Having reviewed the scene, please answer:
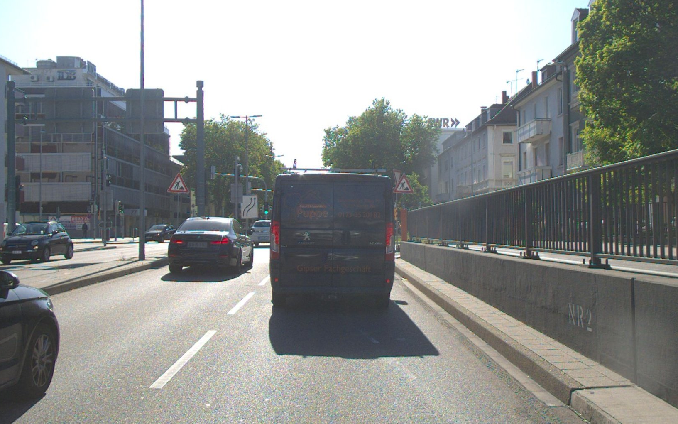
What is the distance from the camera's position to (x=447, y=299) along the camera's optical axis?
11506 millimetres

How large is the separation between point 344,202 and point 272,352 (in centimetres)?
341

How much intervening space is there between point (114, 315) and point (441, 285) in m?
6.41

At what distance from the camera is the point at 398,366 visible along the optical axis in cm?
689

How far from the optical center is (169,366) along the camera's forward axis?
670 cm

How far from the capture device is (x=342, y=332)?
29.1ft

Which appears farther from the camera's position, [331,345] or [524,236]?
[524,236]

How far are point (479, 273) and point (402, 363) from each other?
464 centimetres

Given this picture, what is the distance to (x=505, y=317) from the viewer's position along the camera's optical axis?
9142mm

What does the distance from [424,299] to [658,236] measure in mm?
7053

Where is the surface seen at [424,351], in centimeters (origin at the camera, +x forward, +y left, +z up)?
(770, -99, -152)

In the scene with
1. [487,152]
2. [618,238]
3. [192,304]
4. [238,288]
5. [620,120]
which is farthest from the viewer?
[487,152]

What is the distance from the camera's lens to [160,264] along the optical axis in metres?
20.3

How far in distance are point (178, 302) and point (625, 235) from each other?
7896 mm

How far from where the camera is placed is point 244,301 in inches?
473

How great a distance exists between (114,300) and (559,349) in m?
7.95

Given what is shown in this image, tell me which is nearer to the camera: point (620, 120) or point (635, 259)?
point (635, 259)

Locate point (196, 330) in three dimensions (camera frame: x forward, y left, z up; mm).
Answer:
(8901, 1892, -1496)

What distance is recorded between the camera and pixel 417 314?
1058cm

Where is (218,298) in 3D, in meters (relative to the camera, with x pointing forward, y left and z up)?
(12.42, 2.23, -1.52)

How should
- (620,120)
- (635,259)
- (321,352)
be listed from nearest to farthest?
(635,259)
(321,352)
(620,120)

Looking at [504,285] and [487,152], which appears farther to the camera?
[487,152]

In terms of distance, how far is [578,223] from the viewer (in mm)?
7814
